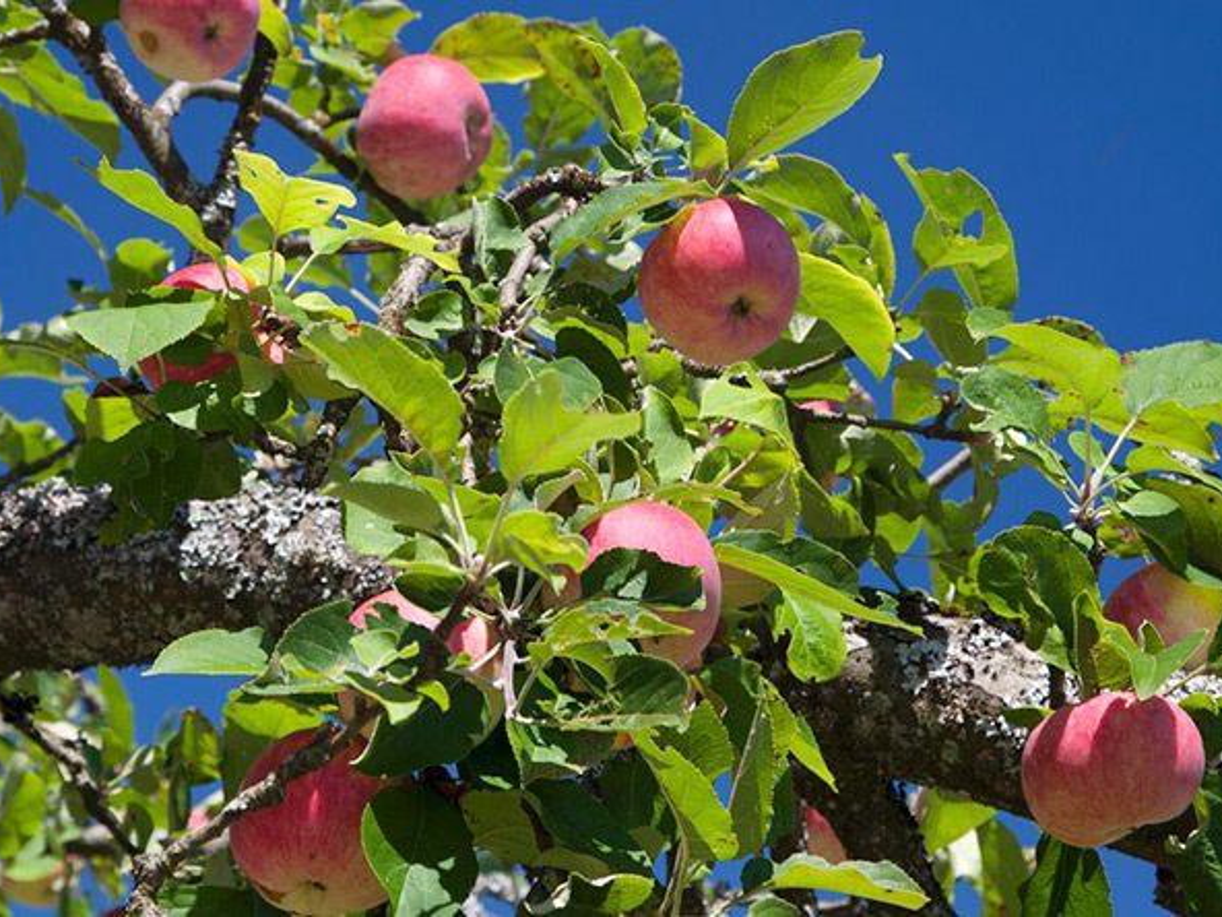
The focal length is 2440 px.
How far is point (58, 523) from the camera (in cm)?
112.8
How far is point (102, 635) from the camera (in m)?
1.112
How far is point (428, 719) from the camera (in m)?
0.752
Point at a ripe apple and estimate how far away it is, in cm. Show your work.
Pixel: (1109, 769)
Edge pixels: (1026, 794), (1198, 740)
Span in the image = sqrt((1198 - 1026)^2 + (794 - 740)^2) = 180 px
Real span ≈ 6.5 cm
Distance = focal length * real span / span in the image = 2440 * 6.5 / 180 = 88.1 cm
